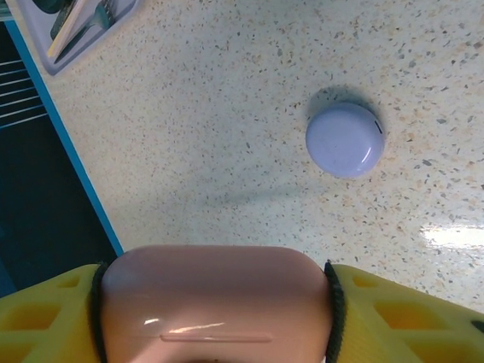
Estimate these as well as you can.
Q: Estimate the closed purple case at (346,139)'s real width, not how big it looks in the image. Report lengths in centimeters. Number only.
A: 4.7
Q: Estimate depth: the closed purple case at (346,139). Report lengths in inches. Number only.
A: 8.1
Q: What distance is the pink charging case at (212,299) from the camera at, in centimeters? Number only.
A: 7.4
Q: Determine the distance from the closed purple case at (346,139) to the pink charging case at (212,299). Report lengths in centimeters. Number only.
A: 16.1
